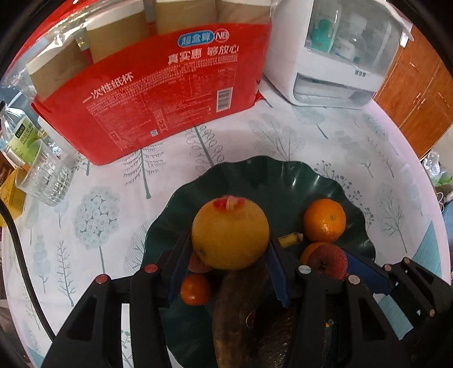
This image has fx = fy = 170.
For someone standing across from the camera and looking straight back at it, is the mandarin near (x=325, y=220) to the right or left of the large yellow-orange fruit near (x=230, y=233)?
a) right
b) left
b
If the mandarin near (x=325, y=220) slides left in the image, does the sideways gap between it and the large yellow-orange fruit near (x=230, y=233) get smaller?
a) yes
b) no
a
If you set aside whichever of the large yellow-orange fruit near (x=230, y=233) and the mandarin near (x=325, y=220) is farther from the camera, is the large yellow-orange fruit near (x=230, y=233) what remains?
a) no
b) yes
b
